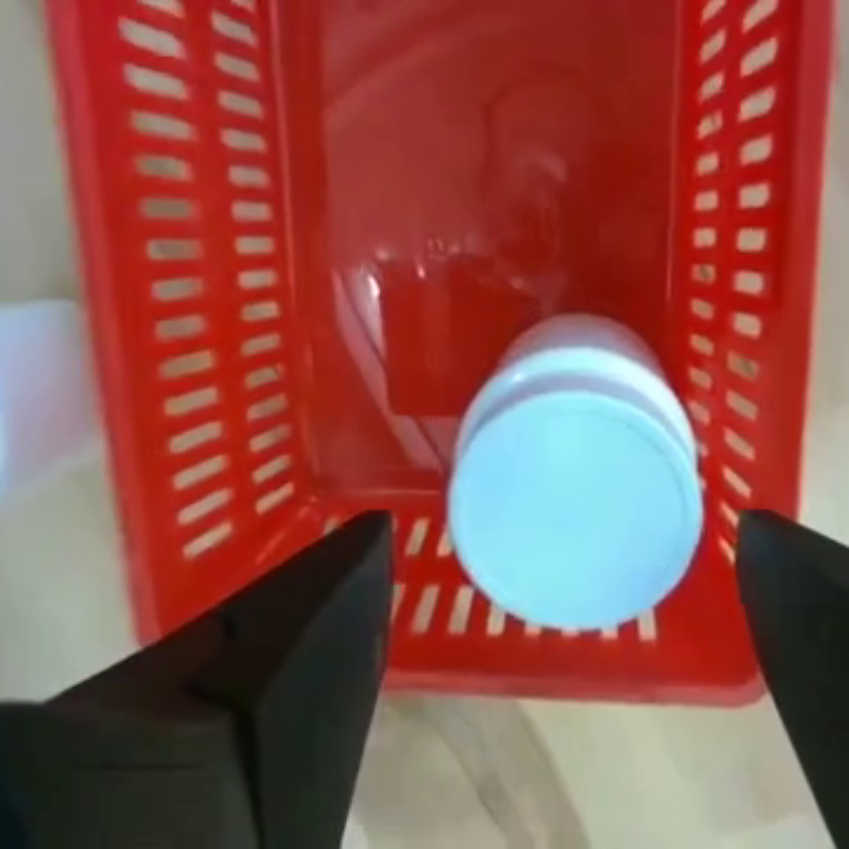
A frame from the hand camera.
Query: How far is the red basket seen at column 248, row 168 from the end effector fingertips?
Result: 11.1 centimetres
